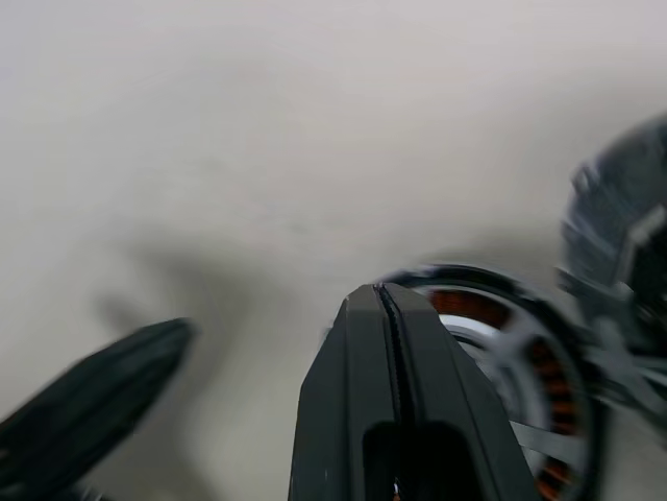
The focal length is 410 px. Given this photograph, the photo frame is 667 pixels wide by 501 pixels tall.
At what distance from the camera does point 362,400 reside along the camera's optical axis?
6.1 cm

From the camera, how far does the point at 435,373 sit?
6.5 cm

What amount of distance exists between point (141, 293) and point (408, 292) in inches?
6.74

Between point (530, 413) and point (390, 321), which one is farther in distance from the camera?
point (530, 413)

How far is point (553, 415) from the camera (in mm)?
107

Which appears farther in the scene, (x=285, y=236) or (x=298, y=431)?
(x=285, y=236)

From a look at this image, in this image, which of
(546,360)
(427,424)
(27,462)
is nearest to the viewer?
(427,424)

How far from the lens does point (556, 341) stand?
0.351ft

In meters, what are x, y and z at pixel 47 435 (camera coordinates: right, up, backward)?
(-0.104, -0.067, -0.149)

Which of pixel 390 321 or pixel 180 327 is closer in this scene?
pixel 390 321

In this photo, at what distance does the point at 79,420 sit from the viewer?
15.2 cm

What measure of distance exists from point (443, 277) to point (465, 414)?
7.0cm

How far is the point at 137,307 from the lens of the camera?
21.1cm

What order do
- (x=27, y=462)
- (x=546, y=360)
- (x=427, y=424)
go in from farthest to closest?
(x=27, y=462)
(x=546, y=360)
(x=427, y=424)

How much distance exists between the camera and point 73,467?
0.15 m

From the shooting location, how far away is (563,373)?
105 millimetres

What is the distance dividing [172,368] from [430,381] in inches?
5.15

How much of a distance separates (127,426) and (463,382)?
0.485 ft

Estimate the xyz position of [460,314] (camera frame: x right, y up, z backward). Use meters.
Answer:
(0.038, -0.019, -0.122)

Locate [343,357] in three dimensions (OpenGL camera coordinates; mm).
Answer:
(2, -18, -70)

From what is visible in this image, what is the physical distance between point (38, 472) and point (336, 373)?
5.82 inches

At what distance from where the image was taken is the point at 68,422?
15.1 centimetres

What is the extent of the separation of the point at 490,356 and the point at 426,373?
0.06 metres
